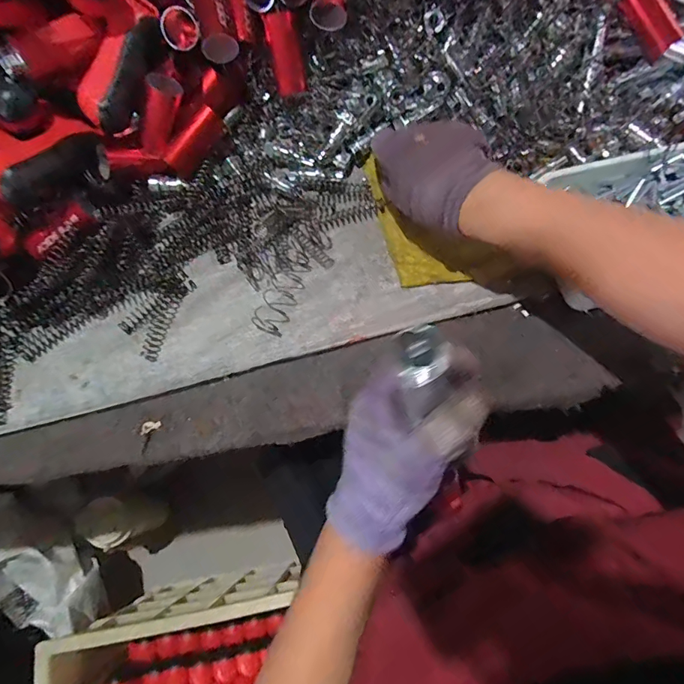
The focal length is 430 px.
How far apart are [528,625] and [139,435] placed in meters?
0.300

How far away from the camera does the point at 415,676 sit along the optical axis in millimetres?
208

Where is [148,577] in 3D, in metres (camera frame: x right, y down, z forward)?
(-0.367, 0.447, 0.821)

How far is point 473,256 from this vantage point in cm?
39.3

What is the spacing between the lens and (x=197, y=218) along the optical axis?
15.97 inches

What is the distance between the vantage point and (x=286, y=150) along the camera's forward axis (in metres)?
0.424

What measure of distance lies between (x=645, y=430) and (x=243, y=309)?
0.448 m

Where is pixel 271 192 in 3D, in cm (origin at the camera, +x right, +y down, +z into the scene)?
(-6.8, -14.4, 41.8)

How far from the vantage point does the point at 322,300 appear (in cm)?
38.9

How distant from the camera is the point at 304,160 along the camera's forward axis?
1.378ft

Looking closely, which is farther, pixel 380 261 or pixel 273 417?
pixel 380 261

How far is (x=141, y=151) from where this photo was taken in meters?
0.394

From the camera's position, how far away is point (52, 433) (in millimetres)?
352

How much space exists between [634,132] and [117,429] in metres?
0.530

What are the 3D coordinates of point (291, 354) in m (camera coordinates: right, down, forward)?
(-0.043, 0.011, 0.369)

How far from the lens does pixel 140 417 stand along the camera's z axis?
1.183 ft

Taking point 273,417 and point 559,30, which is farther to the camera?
point 559,30

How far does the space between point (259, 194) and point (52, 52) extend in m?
0.192

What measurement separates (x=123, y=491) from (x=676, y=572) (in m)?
0.818

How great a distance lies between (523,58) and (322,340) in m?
0.326
